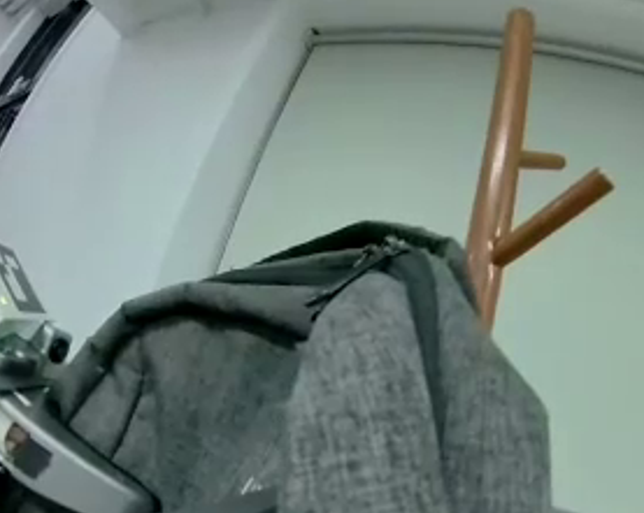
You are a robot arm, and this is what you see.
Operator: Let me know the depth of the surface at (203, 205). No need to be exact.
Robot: Around 118 cm.
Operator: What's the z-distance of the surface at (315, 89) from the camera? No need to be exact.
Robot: Around 137 cm.
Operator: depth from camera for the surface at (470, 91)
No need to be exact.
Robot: Around 110 cm.
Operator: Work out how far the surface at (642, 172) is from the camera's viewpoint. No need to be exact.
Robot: Around 79 cm.
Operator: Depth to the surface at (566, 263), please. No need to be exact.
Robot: Around 81 cm.
